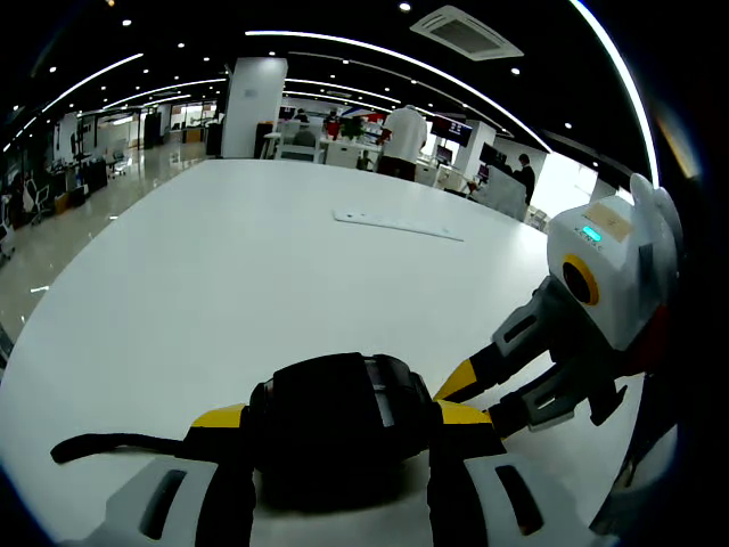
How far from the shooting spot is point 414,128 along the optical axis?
218.3 cm

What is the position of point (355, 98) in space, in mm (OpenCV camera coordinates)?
(97, -5294, 5155)

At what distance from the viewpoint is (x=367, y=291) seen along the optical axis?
26.4 centimetres

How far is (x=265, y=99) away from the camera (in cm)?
361.7

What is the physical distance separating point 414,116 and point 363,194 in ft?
7.767

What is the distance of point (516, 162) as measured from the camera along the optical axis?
474.5 centimetres

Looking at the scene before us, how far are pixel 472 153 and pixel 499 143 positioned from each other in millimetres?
1502

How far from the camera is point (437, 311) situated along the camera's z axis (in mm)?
262

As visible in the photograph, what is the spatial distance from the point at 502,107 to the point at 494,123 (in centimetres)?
123.9

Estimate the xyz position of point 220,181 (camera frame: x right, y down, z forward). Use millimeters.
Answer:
(-325, -267, 490)

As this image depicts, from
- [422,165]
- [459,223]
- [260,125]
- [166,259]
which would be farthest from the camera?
[260,125]

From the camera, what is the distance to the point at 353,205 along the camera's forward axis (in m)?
0.493

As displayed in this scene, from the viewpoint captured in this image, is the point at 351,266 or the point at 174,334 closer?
the point at 174,334

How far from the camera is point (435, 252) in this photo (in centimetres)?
39.4

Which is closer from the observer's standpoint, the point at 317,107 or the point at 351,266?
the point at 351,266

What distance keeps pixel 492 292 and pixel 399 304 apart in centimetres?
18.6

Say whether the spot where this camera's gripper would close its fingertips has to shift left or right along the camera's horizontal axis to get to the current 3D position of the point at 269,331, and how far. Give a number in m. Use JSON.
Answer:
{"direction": "left", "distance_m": 0.073}

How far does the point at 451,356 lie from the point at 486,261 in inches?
12.05

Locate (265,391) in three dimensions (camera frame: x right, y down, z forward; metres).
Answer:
(-0.034, 0.040, 0.086)

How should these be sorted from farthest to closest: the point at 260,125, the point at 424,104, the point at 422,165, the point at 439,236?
the point at 424,104
the point at 260,125
the point at 422,165
the point at 439,236

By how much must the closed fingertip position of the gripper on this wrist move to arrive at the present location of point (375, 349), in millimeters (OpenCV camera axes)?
(16, -8, 86)

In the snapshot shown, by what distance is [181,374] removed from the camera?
137 mm

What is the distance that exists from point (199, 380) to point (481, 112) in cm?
676.8

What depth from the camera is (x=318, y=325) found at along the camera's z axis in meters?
0.210

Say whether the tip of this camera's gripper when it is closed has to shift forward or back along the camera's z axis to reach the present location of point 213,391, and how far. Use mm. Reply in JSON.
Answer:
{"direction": "forward", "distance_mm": 21}

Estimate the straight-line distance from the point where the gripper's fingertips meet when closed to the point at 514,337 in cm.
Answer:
11.4

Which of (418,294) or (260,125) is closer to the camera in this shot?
(418,294)
